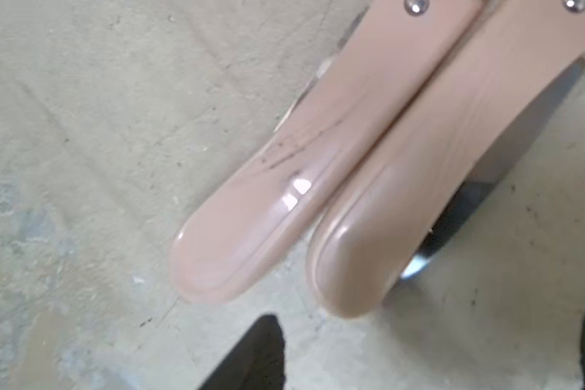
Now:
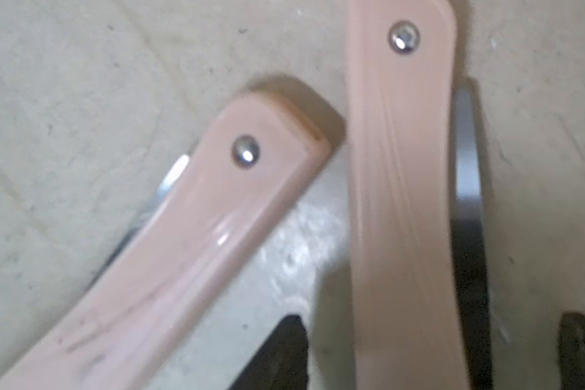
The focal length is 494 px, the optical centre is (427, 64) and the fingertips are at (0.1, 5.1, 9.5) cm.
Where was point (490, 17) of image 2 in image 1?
out of view
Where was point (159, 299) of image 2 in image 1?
[345, 124]
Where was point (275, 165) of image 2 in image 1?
[442, 14]
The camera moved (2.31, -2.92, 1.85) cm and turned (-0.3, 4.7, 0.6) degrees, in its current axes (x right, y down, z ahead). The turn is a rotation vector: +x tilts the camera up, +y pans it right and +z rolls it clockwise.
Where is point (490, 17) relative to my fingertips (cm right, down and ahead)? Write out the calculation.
Same point in image 1: out of view, so can't triangulate
Estimated depth ≈ 10.0 cm
Right of the camera = (x − centre x) × depth / focal length = (490 − 427) × 10.0 / 494 = 1.3 cm
Down from the camera = (y − centre y) × depth / focal length = (17 − 64) × 10.0 / 494 = -1.0 cm
Offset = (right, down, depth) − fingertips = (1.3, -1.0, 10.0) − (0.1, 5.1, 9.5) = (1.2, -6.1, 0.5) cm
Between the fingers? no
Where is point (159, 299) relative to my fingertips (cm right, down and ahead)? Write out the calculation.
Same point in image 1: (345, 124)
Lens distortion: small
Corrected for the turn = (345, 124) rotated by (0.3, -4.7, -0.6) degrees = (303, 123)
Parallax in y = 123 − 299 = -176 px
Pixels from centre = 123 − 64 = 59 px
Depth = (focal length × move down − pixels from centre × move ahead) / parallax = (494 × (-2.92) − 59 × 1.85) / (-176) = (-1442.48 − 109.15) / (-176) = -1551.63 / (-176) = 8.8 cm
Right of the camera ≈ -4.8 cm
Down from the camera ≈ 3.9 cm
Offset = (right, down, depth) − fingertips = (-4.8, 3.9, 8.8) − (0.1, 5.1, 9.5) = (-4.9, -1.2, -0.7) cm
Between the fingers? maybe
